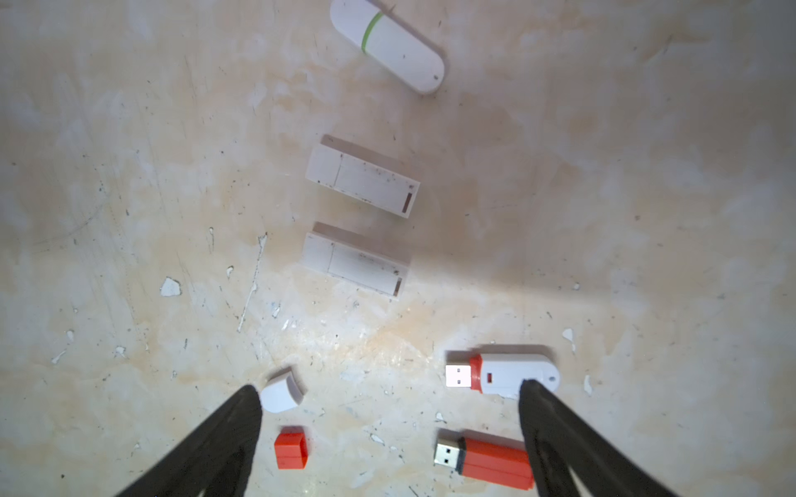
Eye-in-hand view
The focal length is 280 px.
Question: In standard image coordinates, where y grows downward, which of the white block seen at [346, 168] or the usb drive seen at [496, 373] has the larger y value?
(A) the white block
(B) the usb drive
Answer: (B) the usb drive

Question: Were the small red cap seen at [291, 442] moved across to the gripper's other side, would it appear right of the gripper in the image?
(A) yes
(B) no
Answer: (A) yes

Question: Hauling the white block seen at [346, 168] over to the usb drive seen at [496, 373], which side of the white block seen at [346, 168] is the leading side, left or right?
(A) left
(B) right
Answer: (B) right

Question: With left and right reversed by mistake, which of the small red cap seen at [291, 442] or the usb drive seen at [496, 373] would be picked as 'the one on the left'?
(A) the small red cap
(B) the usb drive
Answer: (B) the usb drive

